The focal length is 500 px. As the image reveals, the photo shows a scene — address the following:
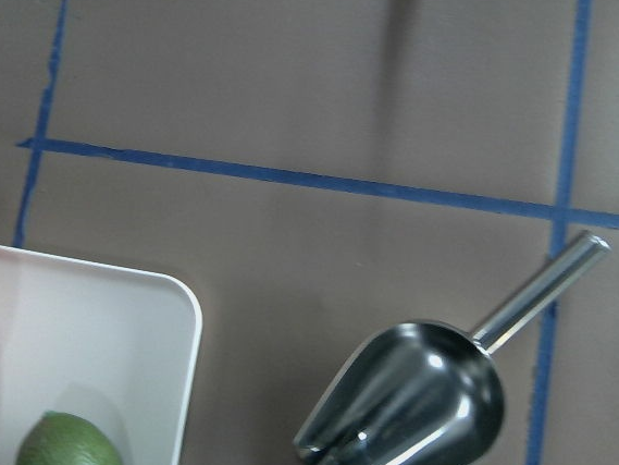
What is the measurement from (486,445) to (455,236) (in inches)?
5.44

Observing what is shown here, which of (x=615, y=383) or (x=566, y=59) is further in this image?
(x=566, y=59)

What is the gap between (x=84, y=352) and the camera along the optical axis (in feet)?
1.256

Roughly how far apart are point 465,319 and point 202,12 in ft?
1.017

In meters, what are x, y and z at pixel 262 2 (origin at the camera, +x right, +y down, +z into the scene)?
(-0.037, -0.180, 0.397)

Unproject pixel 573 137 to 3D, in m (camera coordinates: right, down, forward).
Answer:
(0.188, -0.067, 0.354)

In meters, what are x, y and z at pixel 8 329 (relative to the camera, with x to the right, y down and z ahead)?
(-0.233, 0.075, 0.393)

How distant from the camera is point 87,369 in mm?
381

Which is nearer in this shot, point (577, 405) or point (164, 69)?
point (577, 405)

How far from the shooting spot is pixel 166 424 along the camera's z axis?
0.369 metres

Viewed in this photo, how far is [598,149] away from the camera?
1.152 ft

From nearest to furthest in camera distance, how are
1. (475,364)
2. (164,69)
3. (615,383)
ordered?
(475,364) → (615,383) → (164,69)

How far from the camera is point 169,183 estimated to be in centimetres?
39.2

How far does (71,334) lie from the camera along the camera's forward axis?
1.266 ft

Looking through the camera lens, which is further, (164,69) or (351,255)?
(164,69)

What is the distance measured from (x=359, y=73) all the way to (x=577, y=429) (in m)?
0.294

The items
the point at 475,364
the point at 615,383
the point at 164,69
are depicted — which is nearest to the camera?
the point at 475,364

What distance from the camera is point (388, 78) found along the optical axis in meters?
0.377

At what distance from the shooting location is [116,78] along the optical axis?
0.407m

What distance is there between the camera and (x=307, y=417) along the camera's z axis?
360 millimetres

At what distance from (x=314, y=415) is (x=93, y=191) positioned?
242 millimetres

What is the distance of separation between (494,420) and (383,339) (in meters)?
0.084
